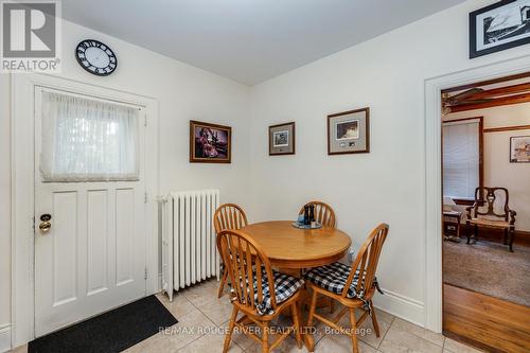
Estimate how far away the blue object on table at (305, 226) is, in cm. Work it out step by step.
Edge pixels: (292, 224), (322, 225)
Physical span ≈ 31.3 cm
Apparent span = √((322 - 292)² + (225 - 224)²) = 30 px
Focal length ≈ 220 px
Depth = focal length · physical span / apparent span = 220 · 31.3 / 30 = 229.5 cm
